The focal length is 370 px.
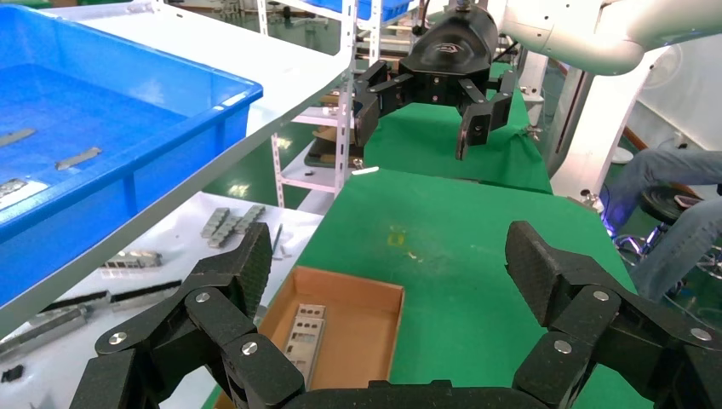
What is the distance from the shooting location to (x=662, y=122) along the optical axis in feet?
9.626

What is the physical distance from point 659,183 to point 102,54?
227.6 centimetres

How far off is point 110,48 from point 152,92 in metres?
0.064

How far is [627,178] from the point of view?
1.934 meters

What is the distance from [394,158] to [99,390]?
54.75 inches

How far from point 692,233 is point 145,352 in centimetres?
193.6

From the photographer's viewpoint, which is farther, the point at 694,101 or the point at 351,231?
the point at 694,101

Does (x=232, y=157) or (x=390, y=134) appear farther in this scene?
(x=390, y=134)

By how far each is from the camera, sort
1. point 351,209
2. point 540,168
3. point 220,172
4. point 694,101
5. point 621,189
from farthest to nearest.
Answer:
point 694,101, point 621,189, point 540,168, point 351,209, point 220,172

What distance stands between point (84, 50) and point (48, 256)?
33.0 cm

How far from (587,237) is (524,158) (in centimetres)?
62.4

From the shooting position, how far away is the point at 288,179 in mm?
1808

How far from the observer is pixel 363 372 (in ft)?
1.635

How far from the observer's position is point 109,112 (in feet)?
1.419

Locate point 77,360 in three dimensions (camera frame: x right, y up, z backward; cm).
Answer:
(-48.4, -25.8, -62.4)

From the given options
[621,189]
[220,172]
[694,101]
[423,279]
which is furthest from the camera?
[694,101]

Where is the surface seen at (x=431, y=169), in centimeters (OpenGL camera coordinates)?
(26.8, 15.4, -143.1)

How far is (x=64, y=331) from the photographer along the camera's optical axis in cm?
66.1

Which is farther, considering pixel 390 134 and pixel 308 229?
pixel 390 134

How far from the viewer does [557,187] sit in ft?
6.270

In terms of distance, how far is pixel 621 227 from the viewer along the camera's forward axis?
2.000 metres

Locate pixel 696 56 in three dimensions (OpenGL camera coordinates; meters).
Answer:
(2.392, 1.089, -2.628)

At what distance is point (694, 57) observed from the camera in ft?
8.698
